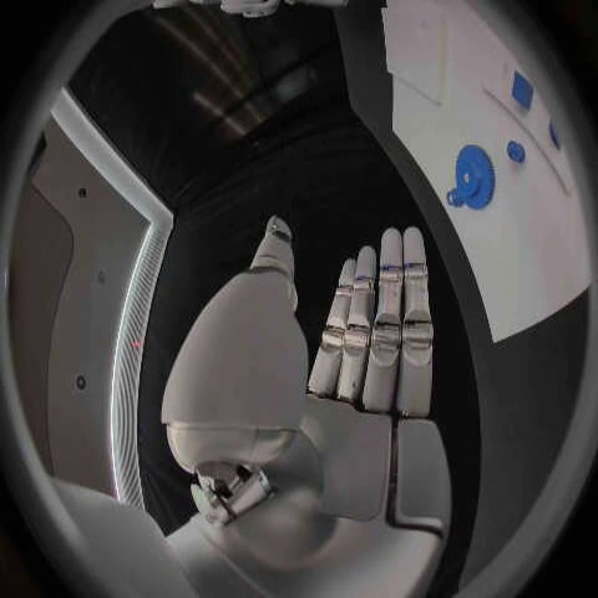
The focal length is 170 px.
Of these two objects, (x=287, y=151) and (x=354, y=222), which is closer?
(x=354, y=222)

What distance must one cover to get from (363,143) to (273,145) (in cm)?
66.4

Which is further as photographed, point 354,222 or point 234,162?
point 234,162

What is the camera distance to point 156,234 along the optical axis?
1.166 m

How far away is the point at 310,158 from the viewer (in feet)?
2.989

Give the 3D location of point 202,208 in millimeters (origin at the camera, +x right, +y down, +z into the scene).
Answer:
(-832, -612, 1197)

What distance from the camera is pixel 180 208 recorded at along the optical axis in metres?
1.341

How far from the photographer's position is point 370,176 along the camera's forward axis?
734mm

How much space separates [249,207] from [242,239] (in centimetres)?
20.2

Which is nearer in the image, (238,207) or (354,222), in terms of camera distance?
(354,222)

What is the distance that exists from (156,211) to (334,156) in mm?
1583

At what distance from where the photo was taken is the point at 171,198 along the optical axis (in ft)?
3.996

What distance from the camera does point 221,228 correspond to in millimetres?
1014

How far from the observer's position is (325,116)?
959 mm

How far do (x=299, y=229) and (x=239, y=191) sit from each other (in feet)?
2.054

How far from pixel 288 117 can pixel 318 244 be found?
0.930 meters

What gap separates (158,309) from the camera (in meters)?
1.037

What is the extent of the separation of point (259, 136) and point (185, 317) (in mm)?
1172

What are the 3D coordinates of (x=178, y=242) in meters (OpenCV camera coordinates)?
(-1.052, -0.393, 1.190)

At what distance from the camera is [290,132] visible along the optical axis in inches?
40.28

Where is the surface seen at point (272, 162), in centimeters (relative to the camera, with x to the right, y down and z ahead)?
(-20.6, -77.4, 103.1)
